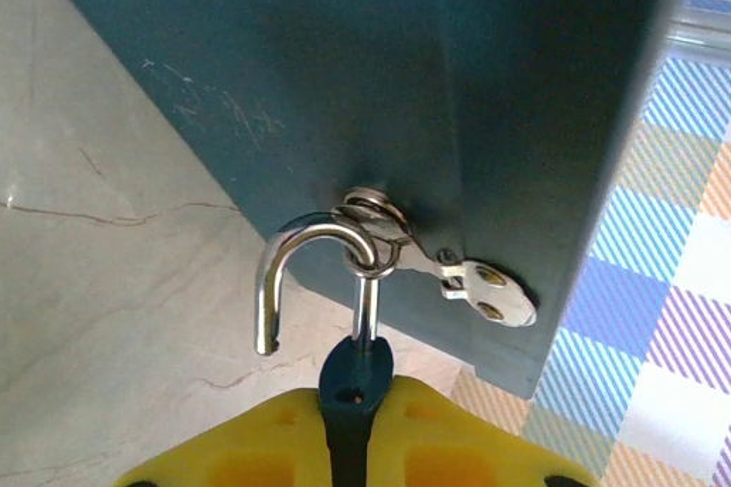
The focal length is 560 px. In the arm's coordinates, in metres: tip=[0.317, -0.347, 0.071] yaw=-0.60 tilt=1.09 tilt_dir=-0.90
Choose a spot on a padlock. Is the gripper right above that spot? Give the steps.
Padlock: pixel (357, 380)
Where the gripper would land: (130, 309)
Error right in the image: about 0.001 m
Error up in the image: about 0.011 m (as if seen from straight overhead; perspective puts the point's pixel below the landing spot)
Image right, in the arm's axes = (cos(yaw), sin(yaw)) = (cos(-0.60), sin(-0.60)) = (0.825, -0.565)
Image up, in the arm's axes = (-sin(yaw), cos(yaw)) = (0.565, 0.825)
Move = error right * image right + error up * image up = 0.001 * (0.825, -0.565) + 0.011 * (0.565, 0.825) = (0.007, 0.009) m
Goal = tip + move = (0.317, -0.347) + (0.007, 0.009) = (0.324, -0.338) m
Distance to move = sqrt(0.007^2 + 0.009^2) = 0.011 m
Lined up (within 0.02 m)? 0.011 < 0.02, so yes
